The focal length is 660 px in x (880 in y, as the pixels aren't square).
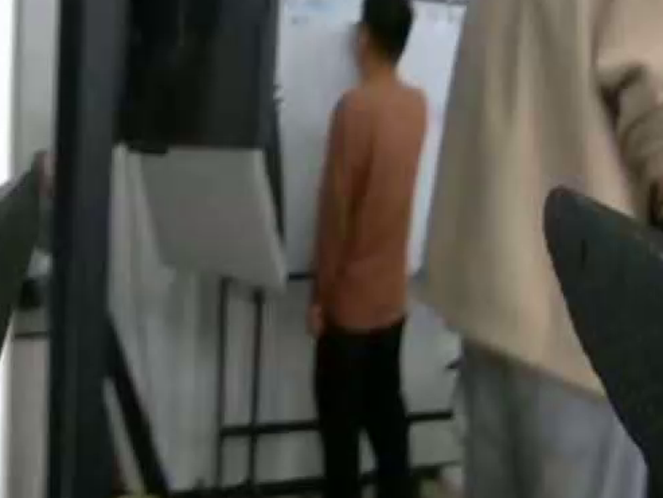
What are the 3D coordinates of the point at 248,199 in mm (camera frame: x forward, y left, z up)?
(1708, 223, 99)

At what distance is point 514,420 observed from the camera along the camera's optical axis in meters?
1.224

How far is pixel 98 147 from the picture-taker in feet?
2.282

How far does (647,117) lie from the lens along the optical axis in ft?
3.387

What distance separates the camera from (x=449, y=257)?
129.8cm

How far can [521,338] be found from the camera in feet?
3.806

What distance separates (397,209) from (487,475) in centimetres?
125.8

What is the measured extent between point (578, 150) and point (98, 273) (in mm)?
758

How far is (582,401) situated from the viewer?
3.785ft

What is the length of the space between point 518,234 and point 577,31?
0.855 ft

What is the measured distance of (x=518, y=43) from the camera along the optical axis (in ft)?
3.762

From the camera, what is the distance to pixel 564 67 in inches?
42.64

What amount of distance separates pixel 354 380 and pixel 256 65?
2.020 metres

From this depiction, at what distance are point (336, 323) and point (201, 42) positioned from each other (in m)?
1.920

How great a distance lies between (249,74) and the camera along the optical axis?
61.1 cm

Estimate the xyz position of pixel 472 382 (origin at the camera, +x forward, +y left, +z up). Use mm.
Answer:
(1306, -262, -189)

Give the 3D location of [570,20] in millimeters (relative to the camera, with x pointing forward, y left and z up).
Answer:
(1066, -367, 268)

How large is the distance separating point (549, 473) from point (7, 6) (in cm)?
102.7
